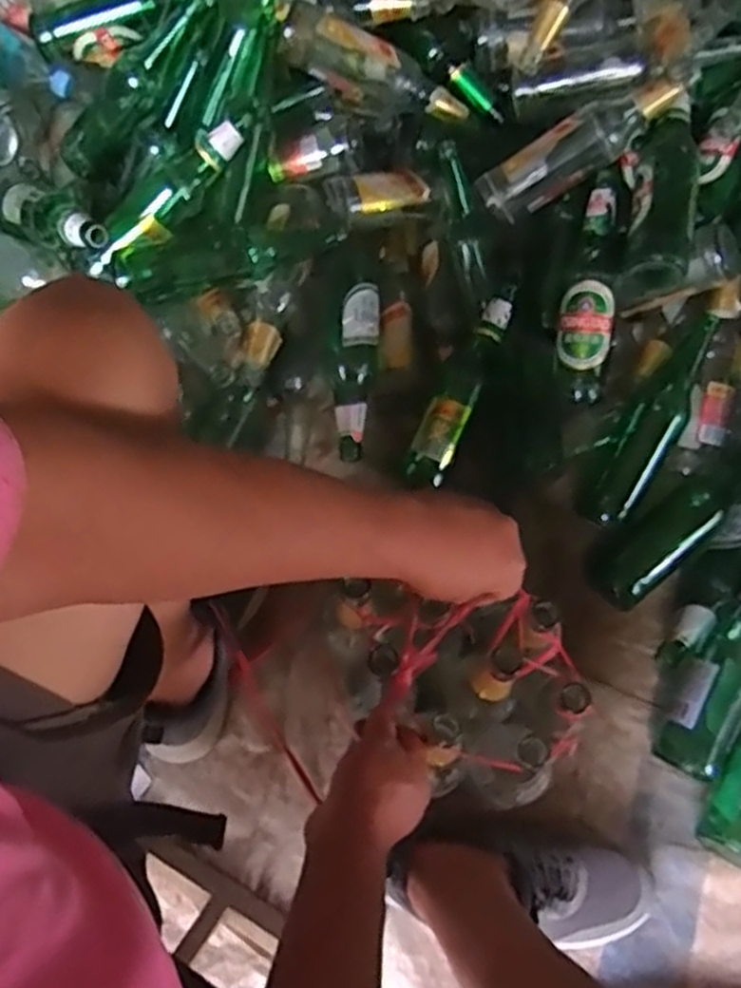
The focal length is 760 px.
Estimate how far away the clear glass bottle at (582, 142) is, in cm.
88.8
